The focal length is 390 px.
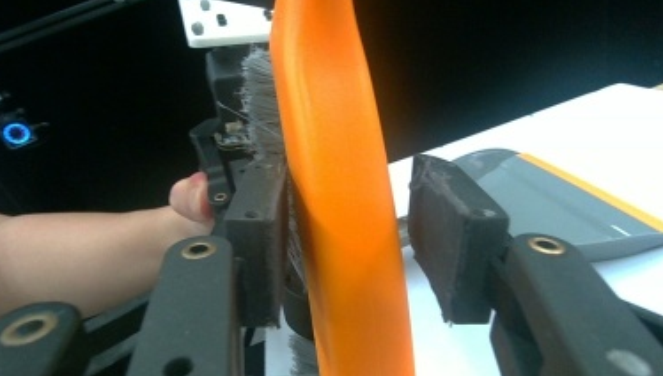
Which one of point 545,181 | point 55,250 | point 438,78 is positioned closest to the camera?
point 55,250

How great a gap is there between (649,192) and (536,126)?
0.572 ft

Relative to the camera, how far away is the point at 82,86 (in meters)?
0.893

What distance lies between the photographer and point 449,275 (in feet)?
0.267

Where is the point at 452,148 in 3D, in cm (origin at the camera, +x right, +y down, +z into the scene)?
(15.5, -5.1, 49.6)

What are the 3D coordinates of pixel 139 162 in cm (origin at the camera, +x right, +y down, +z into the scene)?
(-50.9, -6.8, 100.1)

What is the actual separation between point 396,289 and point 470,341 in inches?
7.81

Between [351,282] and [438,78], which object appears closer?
[351,282]

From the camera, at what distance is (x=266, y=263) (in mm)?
73

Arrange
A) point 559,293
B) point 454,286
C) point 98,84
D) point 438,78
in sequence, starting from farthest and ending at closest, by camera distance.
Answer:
point 438,78, point 98,84, point 454,286, point 559,293

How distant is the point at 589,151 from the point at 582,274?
40.4 centimetres

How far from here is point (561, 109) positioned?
0.497 metres

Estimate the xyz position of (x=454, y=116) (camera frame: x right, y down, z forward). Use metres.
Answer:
(0.349, -0.203, 1.102)

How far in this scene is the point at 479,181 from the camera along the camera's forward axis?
40.8cm

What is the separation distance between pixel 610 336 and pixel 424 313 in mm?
248

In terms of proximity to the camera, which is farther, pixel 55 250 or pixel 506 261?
pixel 55 250

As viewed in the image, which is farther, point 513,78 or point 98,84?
point 513,78

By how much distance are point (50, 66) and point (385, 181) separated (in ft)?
3.434

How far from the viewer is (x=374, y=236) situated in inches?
3.46

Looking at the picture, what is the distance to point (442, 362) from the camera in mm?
247

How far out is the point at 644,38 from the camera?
1.118 meters

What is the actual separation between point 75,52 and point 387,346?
103.6 cm

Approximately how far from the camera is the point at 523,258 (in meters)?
0.069
